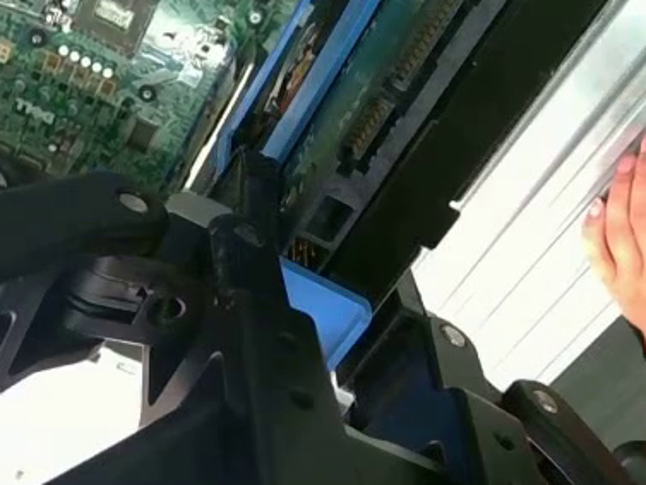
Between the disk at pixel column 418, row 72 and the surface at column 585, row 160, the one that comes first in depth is the disk at pixel column 418, row 72.
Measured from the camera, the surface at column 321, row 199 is 12.9 cm away.
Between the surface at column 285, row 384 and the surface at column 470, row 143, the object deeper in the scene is the surface at column 470, row 143.
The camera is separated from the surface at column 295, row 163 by 15.1 cm.
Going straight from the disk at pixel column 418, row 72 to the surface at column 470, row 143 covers 1.5 cm.
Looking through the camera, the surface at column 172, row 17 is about 41.2 cm away.
